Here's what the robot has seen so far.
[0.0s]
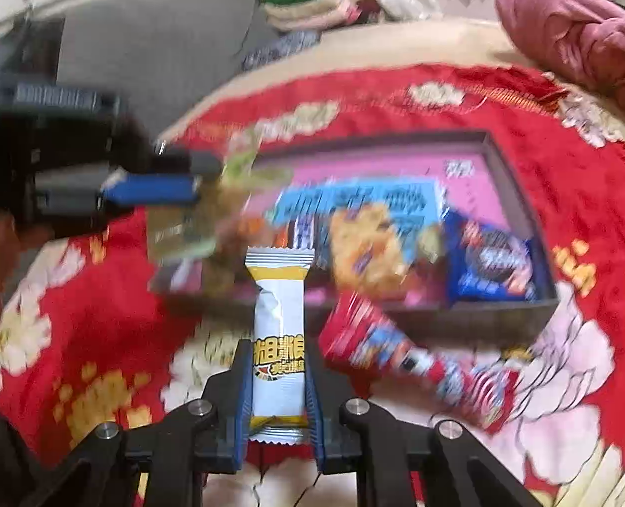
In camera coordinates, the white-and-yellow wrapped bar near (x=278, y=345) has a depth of 4.2 inches.
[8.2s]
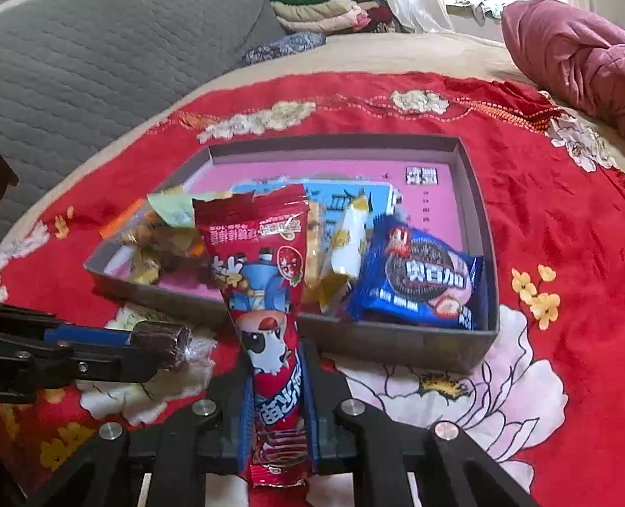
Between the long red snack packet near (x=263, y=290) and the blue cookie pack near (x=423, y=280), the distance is 3.5 inches.
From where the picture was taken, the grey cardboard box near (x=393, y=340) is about 5.4 inches away.
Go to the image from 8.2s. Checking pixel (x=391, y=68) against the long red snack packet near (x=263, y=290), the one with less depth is the long red snack packet near (x=263, y=290).
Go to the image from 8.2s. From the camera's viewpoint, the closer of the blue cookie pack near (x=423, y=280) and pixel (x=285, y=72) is the blue cookie pack near (x=423, y=280).
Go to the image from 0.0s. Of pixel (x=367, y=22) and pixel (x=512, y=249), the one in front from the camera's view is pixel (x=512, y=249).
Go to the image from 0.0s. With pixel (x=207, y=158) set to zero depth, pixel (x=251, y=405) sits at -2.3 inches.
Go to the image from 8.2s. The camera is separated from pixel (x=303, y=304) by 6.5 inches.
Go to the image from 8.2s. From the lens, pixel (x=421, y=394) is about 5.3 inches away.
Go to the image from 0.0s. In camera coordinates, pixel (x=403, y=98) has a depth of 16.9 inches.
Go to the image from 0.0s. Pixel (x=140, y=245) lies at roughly 14.0 inches from the camera.
